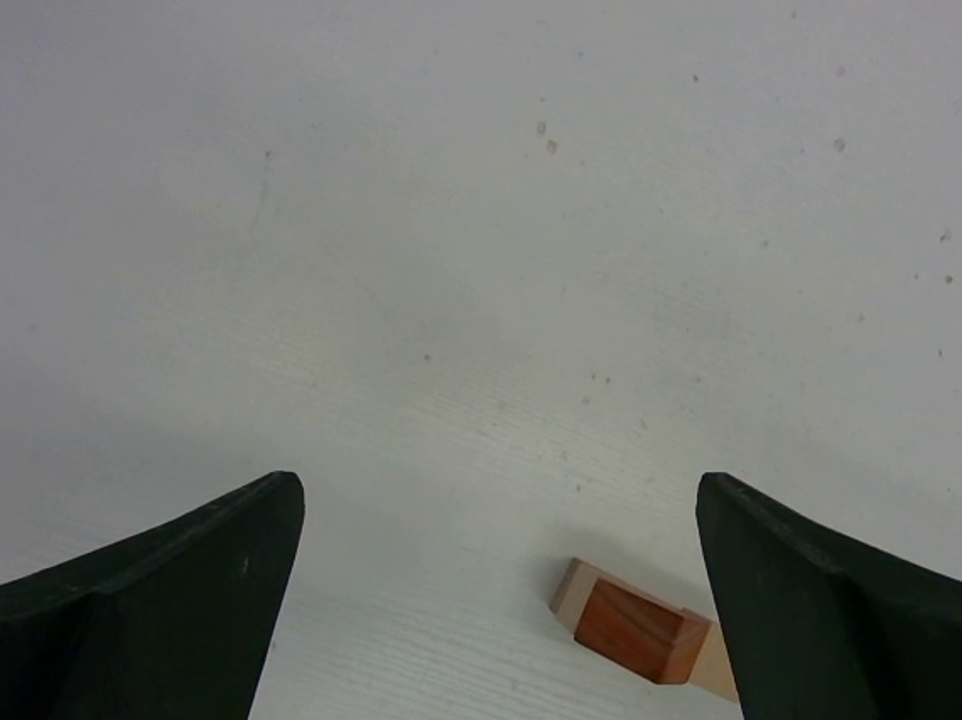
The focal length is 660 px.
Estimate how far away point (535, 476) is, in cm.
34.0
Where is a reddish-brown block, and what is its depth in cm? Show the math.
Pixel: (655, 639)
Opposite edges: (584, 612), (697, 657)
Apparent size = √((697 − 584)² + (657 − 612)²) = 122 px
True size ≈ 5.5 cm
Depth = focal length × true size ÷ apparent size = 660 × 5.5 ÷ 122 = 29.8 cm
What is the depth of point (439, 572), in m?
0.33
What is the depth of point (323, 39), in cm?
32.9
